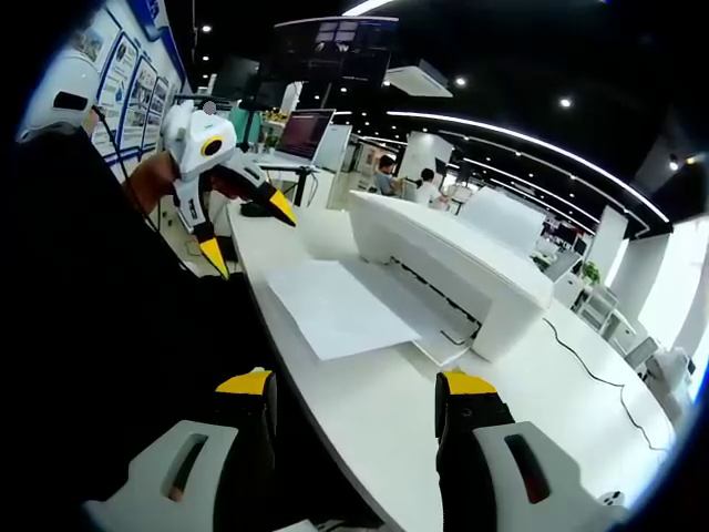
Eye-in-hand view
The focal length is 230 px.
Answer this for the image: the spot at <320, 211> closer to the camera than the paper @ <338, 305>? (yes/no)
No
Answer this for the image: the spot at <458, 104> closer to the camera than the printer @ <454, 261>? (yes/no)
No
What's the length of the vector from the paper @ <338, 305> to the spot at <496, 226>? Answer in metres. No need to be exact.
0.45 metres
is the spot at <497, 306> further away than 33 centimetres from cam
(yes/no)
No
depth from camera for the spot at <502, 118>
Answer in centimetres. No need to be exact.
289 centimetres
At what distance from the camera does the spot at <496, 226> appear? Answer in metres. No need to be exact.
0.50 metres
